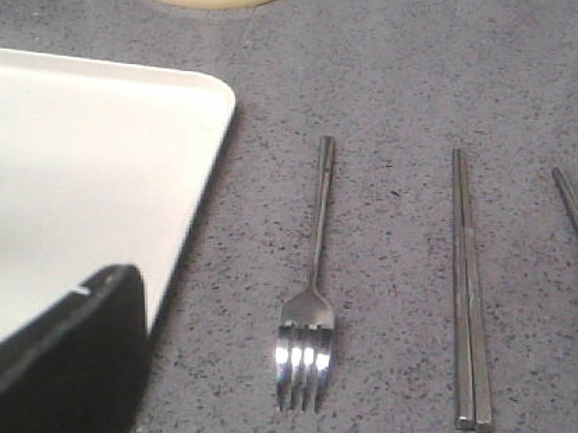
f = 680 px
the silver fork along-axis offset from the fingertips: 146 millimeters
the silver fork lateral offset from the gripper axis: left 28 millimeters
the slim silver utensil handle at (x=573, y=201) depth along approach from the gripper tips: 263 millimeters
forward reach from the fingertips to the tray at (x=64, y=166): 249 millimeters
